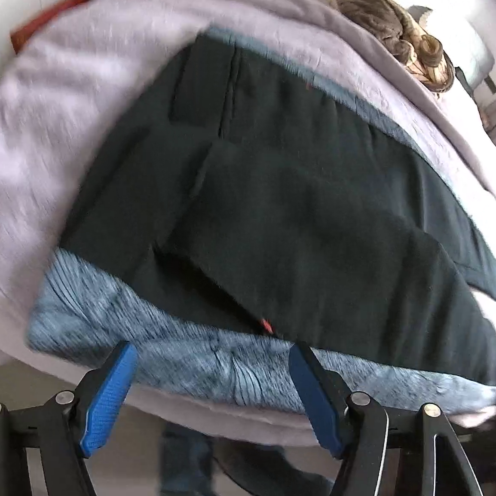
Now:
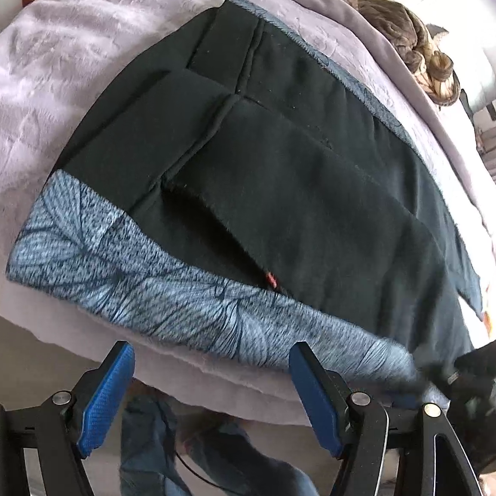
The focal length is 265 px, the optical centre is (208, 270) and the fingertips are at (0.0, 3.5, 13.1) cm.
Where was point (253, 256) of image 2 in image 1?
[246, 307]
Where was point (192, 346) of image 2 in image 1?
[193, 395]
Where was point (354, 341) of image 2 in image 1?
[356, 369]
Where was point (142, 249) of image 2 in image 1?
[140, 314]
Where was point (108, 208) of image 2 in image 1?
[106, 281]
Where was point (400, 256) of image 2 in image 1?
[406, 274]
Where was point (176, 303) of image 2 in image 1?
[173, 361]
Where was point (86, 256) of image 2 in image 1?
[91, 327]
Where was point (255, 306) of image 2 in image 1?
[248, 355]
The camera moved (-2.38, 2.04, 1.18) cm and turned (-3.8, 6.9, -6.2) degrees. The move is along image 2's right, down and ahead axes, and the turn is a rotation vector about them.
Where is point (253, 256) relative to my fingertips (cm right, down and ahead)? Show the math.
In image 1: (246, 307)
Lens distortion: small
Without the rotation = (246, 307) rotated by (3.8, -6.9, 6.2) degrees = (211, 291)
Disparity in x = 211 - 253 = -42 px
Pixels from centre = 211 - 208 = 3 px
Depth = (focal length · move right - pixels from centre · move ahead) / disparity = (265 · (-2.38) - 3 · 1.18) / (-42) = (-630.7 - 3.54) / (-42) = -634.24 / (-42) = 15.1 cm
Right of the camera = (x - centre x) · depth / focal length = (253 - 208) · 15.1 / 265 = 2.6 cm
Down from the camera = (y - centre y) · depth / focal length = (256 - 270) · 15.1 / 265 = -0.8 cm
From the fingertips = (right, down, depth) - fingertips = (2.6, -0.8, 15.1) - (0.0, 3.5, 13.1) = (2.6, -4.3, 2.0) cm
Between the fingers? no
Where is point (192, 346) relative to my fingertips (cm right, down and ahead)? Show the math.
In image 1: (193, 395)
Lens distortion: significant, but it mostly cancels in the depth
Without the rotation = (193, 395) rotated by (3.8, -6.9, 6.2) degrees = (149, 372)
Disparity in x = 149 - 192 = -43 px
Pixels from centre = 149 - 208 = -59 px
Depth = (focal length · move right - pixels from centre · move ahead) / disparity = (265 · (-2.38) - (-59) · 1.18) / (-43) = (-630.7 - (-69.62)) / (-43) = -561.08 / (-43) = 13.0 cm
Right of the camera = (x - centre x) · depth / focal length = (192 - 208) · 13.0 / 265 = -0.8 cm
Down from the camera = (y - centre y) · depth / focal length = (346 - 270) · 13.0 / 265 = 3.7 cm
From the fingertips = (right, down, depth) - fingertips = (-0.8, 3.7, 13.0) - (0.0, 3.5, 13.1) = (-0.8, 0.2, -0.1) cm
Between the fingers? yes
